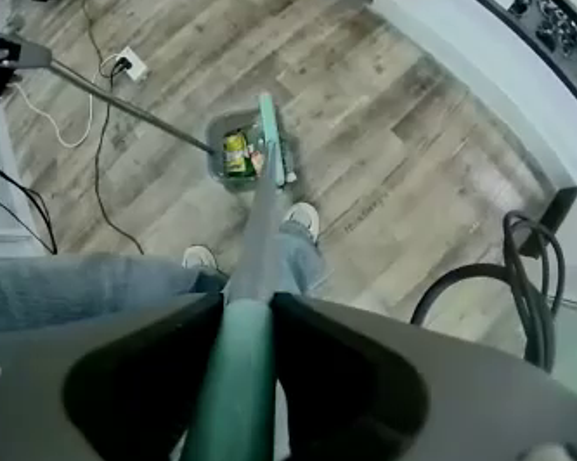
Please verify whether the lens is less than 0.46 metres from the surface at <132, 61>. Yes or no?
no
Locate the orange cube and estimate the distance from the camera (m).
not found
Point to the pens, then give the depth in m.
pens not found
Can you see the dustpan? Yes or no?
yes
